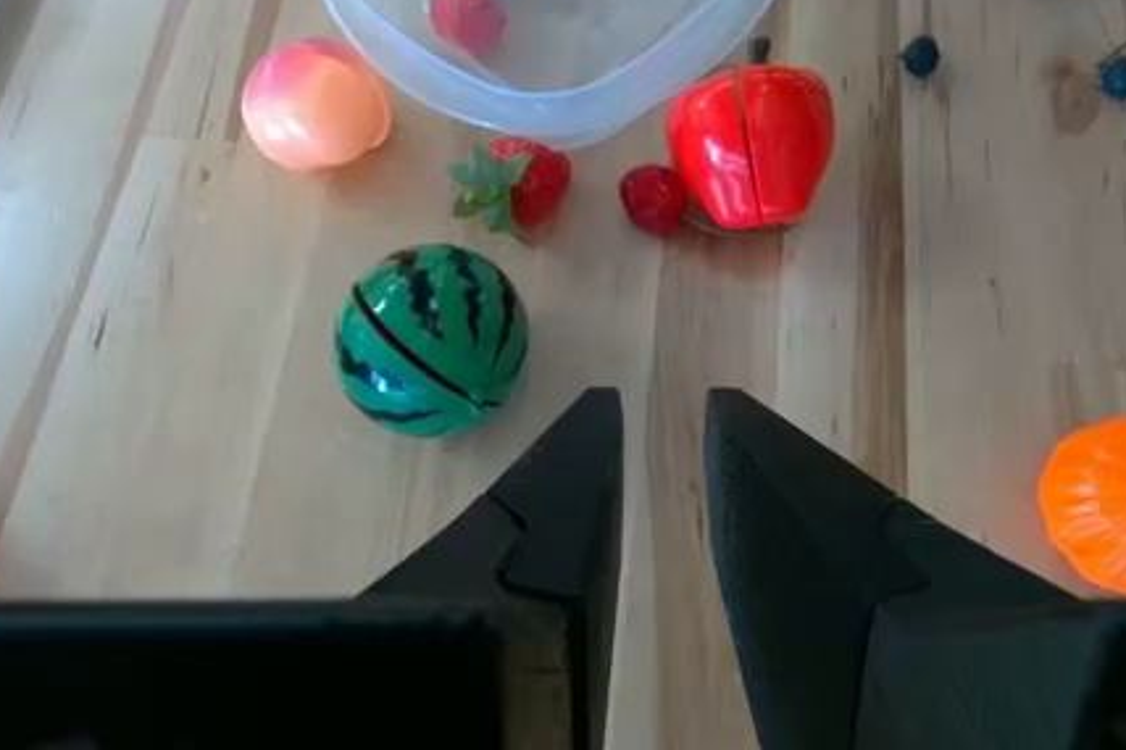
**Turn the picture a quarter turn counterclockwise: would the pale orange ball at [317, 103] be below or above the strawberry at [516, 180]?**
Below

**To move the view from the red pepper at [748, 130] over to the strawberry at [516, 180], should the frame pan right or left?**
Left

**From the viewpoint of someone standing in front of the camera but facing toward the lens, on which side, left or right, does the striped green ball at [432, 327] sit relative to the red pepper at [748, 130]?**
Right

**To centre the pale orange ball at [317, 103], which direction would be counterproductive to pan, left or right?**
Right

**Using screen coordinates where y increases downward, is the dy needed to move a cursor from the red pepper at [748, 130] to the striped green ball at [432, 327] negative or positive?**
Positive

